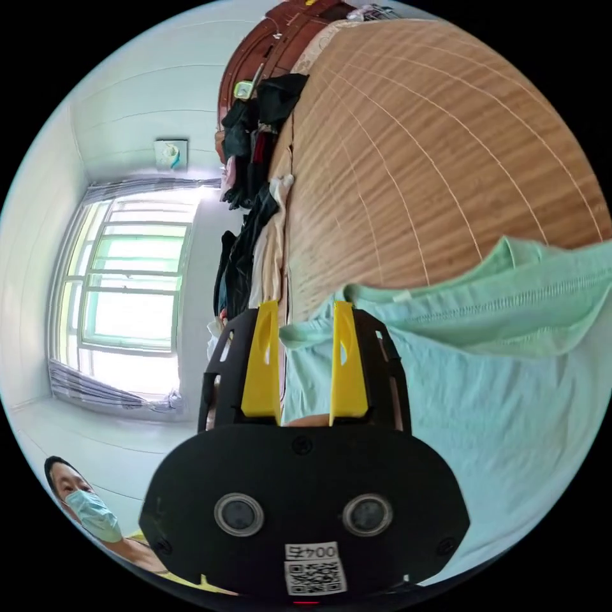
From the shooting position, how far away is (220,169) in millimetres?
1777

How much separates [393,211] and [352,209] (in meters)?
0.09

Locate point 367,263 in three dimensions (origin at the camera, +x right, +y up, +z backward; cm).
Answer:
(8.1, 6.4, -22.8)

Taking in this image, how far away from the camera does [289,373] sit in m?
0.40

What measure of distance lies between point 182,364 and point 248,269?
166.2cm

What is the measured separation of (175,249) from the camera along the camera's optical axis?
1764 millimetres

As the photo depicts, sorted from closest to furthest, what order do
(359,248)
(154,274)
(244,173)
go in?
(359,248)
(244,173)
(154,274)

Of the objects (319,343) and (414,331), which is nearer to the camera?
(414,331)

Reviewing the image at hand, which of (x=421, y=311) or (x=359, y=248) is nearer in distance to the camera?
(x=421, y=311)

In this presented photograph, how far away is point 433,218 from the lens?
0.459 ft

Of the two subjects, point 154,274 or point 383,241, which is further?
point 154,274

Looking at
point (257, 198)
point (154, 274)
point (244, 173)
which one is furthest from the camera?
point (154, 274)

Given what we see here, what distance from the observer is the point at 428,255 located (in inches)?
5.92

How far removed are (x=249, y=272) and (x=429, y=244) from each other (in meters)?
0.59

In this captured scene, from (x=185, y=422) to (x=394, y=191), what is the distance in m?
2.41

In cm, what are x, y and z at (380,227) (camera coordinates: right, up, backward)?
(9.5, 10.8, -20.5)

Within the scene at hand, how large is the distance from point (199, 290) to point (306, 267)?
1.84 metres

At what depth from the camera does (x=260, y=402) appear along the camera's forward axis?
62 millimetres

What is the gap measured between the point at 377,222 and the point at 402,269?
0.08 metres

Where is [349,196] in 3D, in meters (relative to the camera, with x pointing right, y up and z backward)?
(0.071, 0.192, -0.260)

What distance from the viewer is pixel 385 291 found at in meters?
0.19

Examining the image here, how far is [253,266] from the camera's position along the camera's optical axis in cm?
61.4

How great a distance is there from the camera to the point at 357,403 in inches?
2.44
